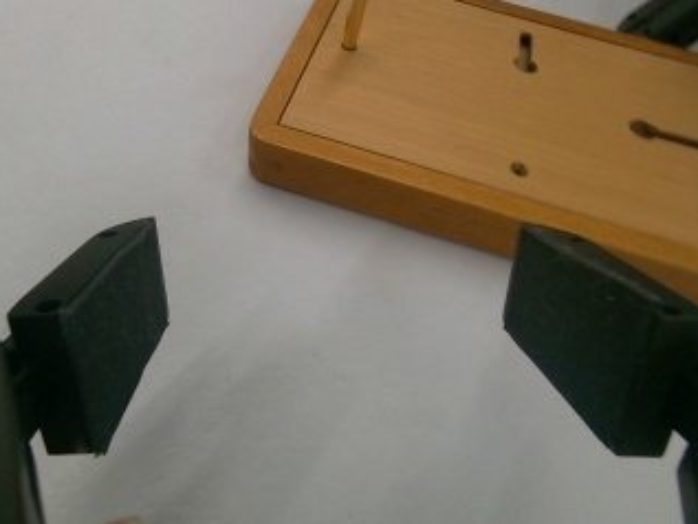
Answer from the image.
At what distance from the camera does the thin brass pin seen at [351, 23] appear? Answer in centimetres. Approximately 17.0 cm
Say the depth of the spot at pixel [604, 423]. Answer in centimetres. Approximately 8.2 cm
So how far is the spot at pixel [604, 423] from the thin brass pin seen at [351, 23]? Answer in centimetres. Approximately 14.8 cm
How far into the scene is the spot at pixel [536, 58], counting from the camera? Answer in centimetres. Approximately 19.4 cm
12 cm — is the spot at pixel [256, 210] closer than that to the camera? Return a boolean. False
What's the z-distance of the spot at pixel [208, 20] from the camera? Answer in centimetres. Approximately 20.6 cm
